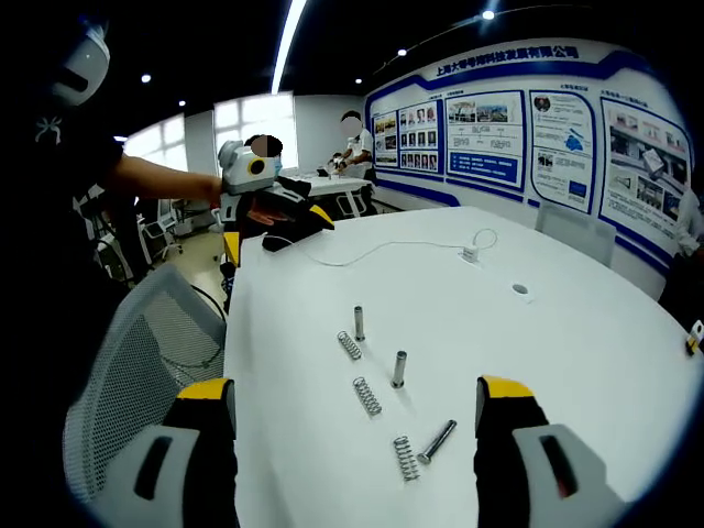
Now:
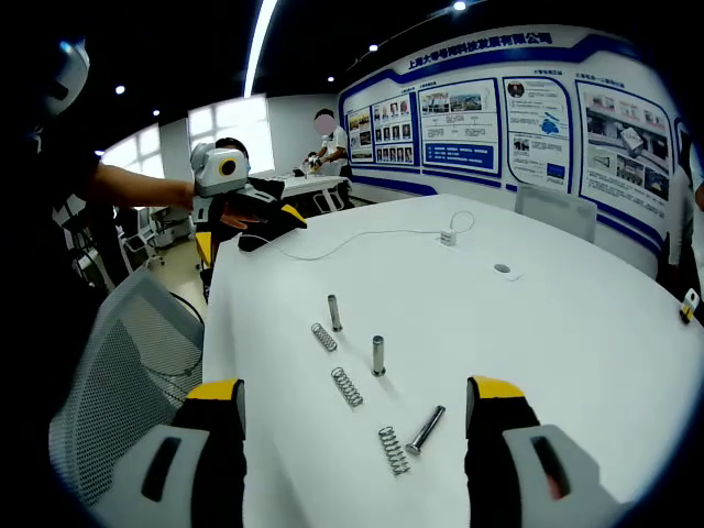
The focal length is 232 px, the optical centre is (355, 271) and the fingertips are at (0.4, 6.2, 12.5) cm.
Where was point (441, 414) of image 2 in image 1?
[452, 428]
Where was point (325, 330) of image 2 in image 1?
[350, 339]
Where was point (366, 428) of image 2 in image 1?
[382, 436]
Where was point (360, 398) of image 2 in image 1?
[378, 408]
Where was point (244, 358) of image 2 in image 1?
[263, 359]
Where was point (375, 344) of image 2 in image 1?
[398, 359]
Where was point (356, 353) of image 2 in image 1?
[378, 364]
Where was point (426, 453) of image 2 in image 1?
[436, 463]
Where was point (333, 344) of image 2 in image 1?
[358, 353]
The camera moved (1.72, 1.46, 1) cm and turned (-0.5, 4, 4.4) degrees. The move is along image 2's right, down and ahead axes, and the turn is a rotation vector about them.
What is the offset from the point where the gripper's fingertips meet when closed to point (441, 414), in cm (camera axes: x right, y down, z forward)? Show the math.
Match in image 1: (452, 428)
Lens distortion: too large to triangulate
Depth ≈ 19.2 cm
Right of the camera ≈ 8.7 cm
Down from the camera ≈ 14.6 cm
Offset = (right, down, depth) - fingertips = (8.7, 14.6, 19.2) - (0.4, 6.2, 12.5) = (8.3, 8.4, 6.7) cm
Between the fingers? no
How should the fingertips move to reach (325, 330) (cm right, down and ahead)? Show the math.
Match in image 1: (350, 339)
Lens distortion: too large to triangulate
Depth ≈ 32.1 cm
Right of the camera ≈ -4.4 cm
Down from the camera ≈ 8.4 cm
Offset = (right, down, depth) - fingertips = (-4.4, 8.4, 32.1) - (0.4, 6.2, 12.5) = (-4.8, 2.2, 19.6) cm
Between the fingers? no
